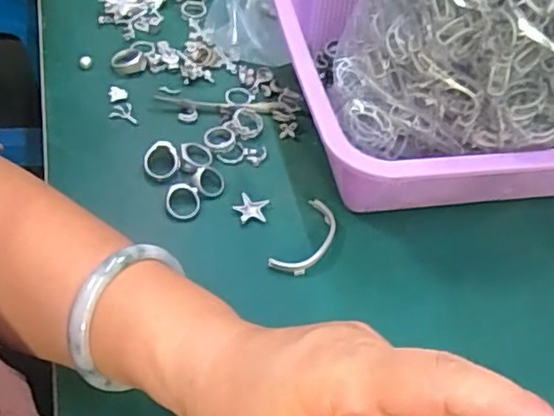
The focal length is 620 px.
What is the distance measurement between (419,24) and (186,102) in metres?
0.191

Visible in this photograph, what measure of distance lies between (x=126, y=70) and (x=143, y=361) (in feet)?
1.016

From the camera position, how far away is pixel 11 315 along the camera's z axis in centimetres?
28.9

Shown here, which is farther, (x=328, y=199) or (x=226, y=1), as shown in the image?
(x=226, y=1)

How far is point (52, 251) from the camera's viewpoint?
11.21 inches

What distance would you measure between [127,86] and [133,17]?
0.084 m

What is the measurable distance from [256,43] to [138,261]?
297mm

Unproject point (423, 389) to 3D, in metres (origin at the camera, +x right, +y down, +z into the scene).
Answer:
(0.043, 0.054, 0.189)

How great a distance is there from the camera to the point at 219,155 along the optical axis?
0.458 m

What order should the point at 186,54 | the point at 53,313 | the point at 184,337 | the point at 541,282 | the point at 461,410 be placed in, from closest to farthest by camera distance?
the point at 461,410 < the point at 184,337 < the point at 53,313 < the point at 541,282 < the point at 186,54

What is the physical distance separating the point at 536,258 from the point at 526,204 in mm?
53

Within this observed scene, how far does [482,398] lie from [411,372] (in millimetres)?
21

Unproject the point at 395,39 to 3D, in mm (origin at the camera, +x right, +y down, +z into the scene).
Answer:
(69, -100, 372)

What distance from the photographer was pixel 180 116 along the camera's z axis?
0.479 metres

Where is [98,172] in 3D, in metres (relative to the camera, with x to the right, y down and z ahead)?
(-0.128, -0.025, 0.439)

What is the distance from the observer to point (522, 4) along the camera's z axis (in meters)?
0.316

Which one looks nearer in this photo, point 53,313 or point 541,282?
point 53,313

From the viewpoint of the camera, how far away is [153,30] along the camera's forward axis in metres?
0.537

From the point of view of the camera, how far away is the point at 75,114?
472mm

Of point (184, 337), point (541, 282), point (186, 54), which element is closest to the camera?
point (184, 337)

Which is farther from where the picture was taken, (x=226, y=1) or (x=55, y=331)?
(x=226, y=1)

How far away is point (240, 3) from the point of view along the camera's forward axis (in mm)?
554

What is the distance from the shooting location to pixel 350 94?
42.6 cm
